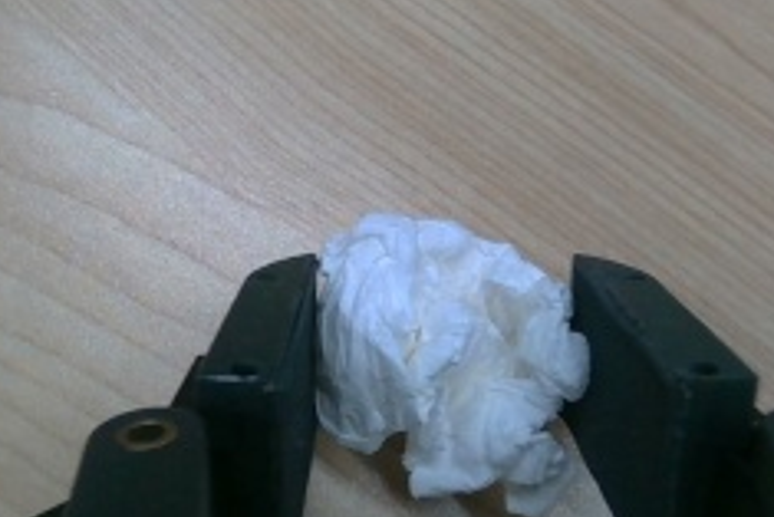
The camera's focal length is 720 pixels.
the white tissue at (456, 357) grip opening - 3.2 cm.
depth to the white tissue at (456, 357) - 8.4 cm.
